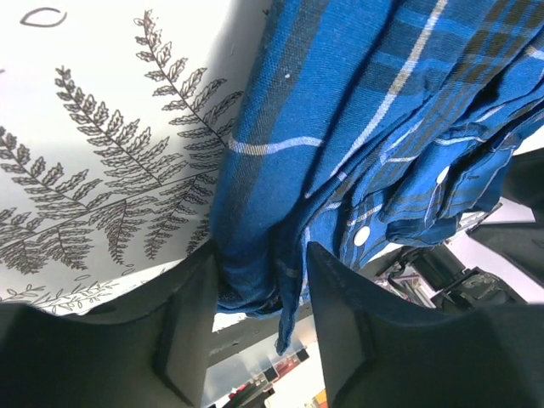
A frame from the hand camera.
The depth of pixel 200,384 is 9 cm.
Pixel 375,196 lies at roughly 18 cm from the camera.
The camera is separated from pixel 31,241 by 9 cm.
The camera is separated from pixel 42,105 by 7 cm.
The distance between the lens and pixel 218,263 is 13 cm.
